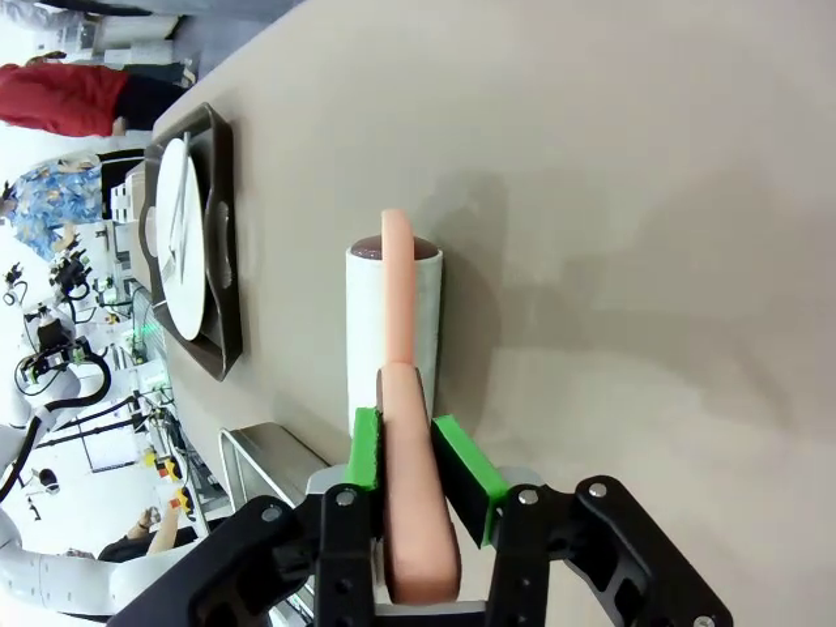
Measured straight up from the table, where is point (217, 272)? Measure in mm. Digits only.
21
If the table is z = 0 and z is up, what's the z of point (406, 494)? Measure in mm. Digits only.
103
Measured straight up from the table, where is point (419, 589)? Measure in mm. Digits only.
116
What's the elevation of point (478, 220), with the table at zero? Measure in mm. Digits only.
0
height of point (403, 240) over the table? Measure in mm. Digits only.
53
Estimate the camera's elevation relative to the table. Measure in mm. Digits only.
168
